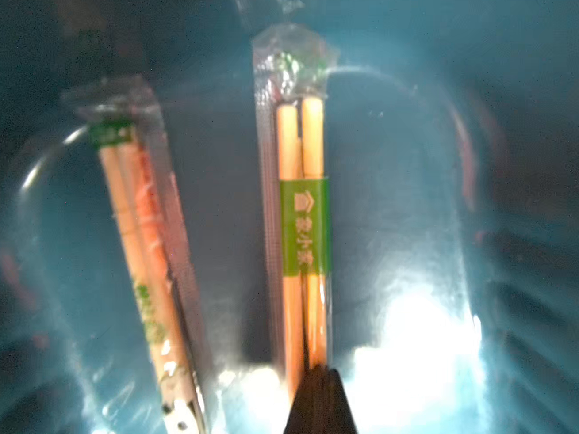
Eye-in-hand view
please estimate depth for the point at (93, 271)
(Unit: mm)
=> 97
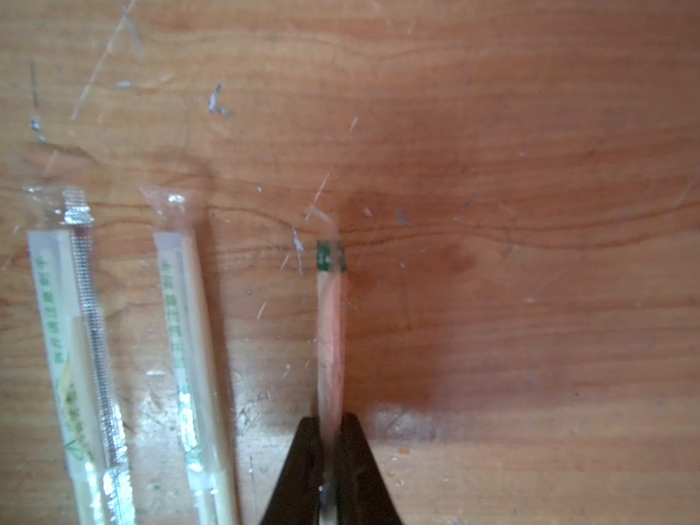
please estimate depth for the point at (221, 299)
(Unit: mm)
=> 91
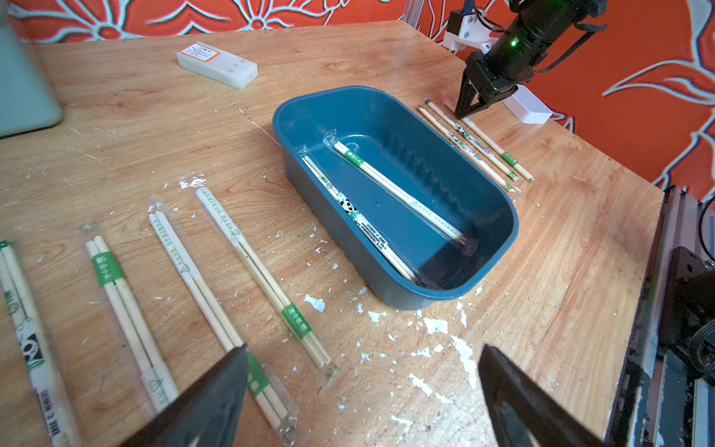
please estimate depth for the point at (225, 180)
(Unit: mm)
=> 268
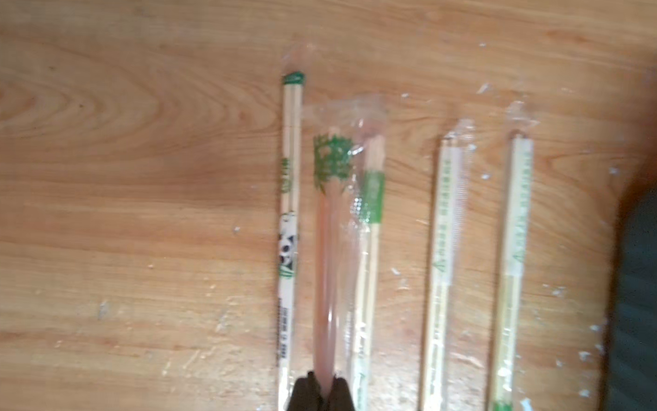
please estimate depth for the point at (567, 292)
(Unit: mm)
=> 195
